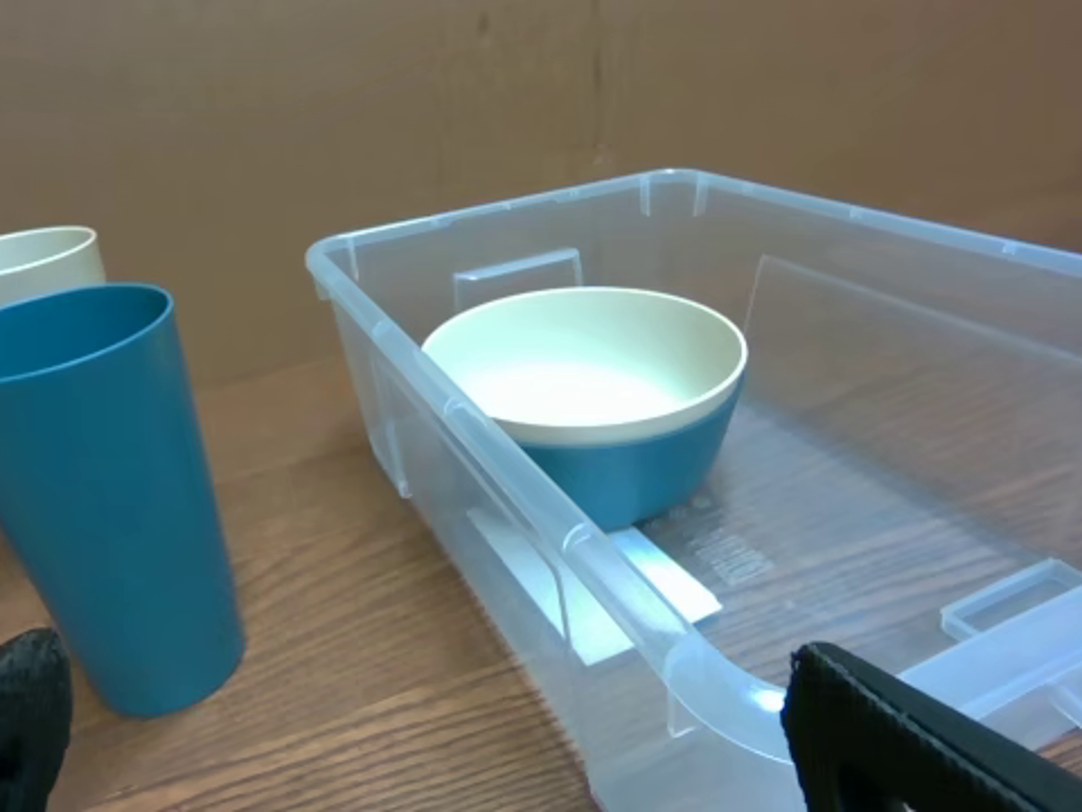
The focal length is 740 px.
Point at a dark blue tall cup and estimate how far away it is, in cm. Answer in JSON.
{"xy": [52, 384], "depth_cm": 23.0}
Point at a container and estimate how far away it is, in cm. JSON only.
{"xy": [914, 522], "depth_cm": 36.3}
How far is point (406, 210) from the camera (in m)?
0.60
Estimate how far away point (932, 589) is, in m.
0.32
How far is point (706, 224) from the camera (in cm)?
48.5
